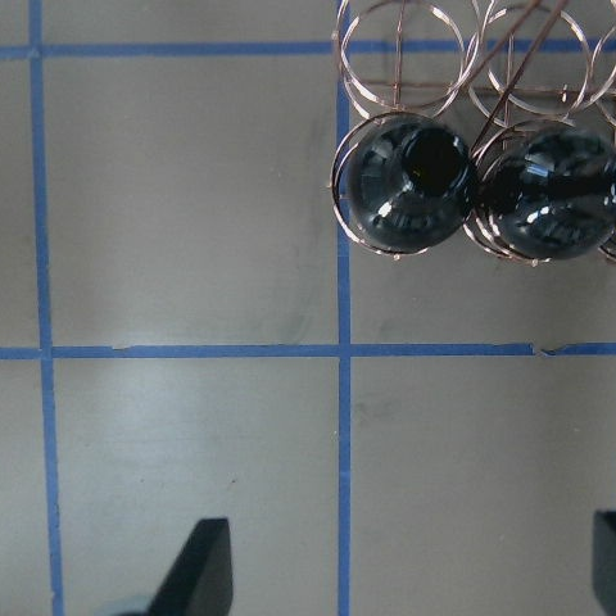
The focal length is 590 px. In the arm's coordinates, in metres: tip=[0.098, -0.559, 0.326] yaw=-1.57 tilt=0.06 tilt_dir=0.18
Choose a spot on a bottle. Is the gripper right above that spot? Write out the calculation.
Bottle: pixel (410, 172)
Where the gripper would land: (384, 366)
Gap right in the image ≈ 0.006 m
Gap up in the image ≈ 0.107 m
Image right, in the arm's axes = (cos(yaw), sin(yaw)) = (cos(-1.57), sin(-1.57)) = (0.001, -1.000)
Image up, in the arm's axes = (-sin(yaw), cos(yaw)) = (1.000, 0.001)
Move = gap right × image right + gap up × image up = 0.006 × (0.001, -1.000) + 0.107 × (1.000, 0.001) = (0.107, -0.006) m
Goal = tip + move = (0.098, -0.559) + (0.107, -0.006) = (0.205, -0.565) m
Distance to move = √(0.107² + (-0.006)²) = 0.107 m
Lined up (within 0.02 m)? 0.107 ≥ 0.02, so no
